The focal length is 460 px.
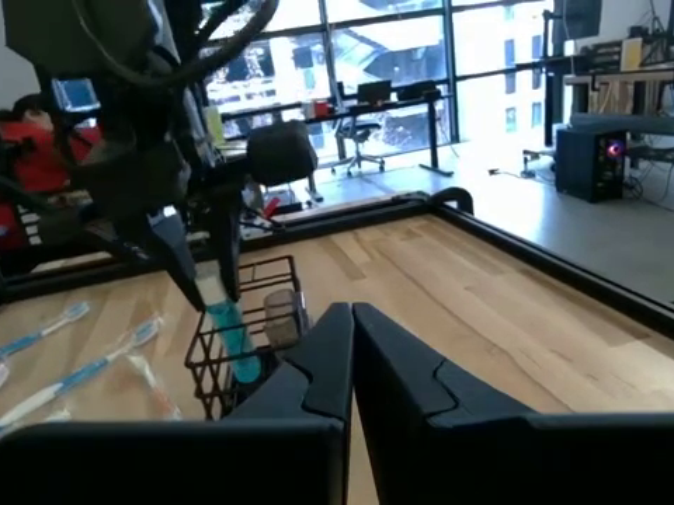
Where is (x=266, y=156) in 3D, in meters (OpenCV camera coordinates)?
(-0.046, -0.061, 0.290)

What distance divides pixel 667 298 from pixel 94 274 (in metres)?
2.133

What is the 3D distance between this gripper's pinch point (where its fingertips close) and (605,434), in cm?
7.5

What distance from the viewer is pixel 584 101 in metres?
3.587

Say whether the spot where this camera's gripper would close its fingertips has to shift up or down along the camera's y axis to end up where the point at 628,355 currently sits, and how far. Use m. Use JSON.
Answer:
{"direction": "down", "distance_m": 0.067}

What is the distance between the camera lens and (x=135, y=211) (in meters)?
0.286

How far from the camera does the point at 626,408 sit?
331 mm

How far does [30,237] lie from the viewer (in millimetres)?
1625

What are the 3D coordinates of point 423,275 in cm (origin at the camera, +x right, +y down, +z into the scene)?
(10.6, 2.8, 57.3)

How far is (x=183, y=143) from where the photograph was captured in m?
0.283

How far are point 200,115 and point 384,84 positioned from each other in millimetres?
3963

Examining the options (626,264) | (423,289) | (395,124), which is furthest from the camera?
(395,124)

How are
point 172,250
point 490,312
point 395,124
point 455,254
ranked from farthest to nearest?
point 395,124 > point 455,254 > point 490,312 > point 172,250

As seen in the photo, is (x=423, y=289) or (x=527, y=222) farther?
(x=527, y=222)

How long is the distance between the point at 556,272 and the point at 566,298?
5.2cm

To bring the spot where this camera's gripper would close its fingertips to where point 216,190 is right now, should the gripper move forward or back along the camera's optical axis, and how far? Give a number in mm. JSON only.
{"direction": "forward", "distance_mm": 189}

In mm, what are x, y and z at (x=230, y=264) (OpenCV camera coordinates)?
(-74, 8, 318)

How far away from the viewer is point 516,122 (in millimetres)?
4806

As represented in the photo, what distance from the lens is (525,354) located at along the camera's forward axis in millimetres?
402

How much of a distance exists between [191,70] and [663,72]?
131.24 inches

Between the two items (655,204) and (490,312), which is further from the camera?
(655,204)

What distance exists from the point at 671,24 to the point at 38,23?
433.8 cm

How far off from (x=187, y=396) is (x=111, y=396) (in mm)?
77

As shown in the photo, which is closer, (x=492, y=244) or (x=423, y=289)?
(x=423, y=289)

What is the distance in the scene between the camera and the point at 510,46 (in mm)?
4626

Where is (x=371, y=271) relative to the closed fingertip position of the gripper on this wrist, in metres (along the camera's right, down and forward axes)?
(0.039, 0.007, 0.498)

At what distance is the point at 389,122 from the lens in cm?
439.1
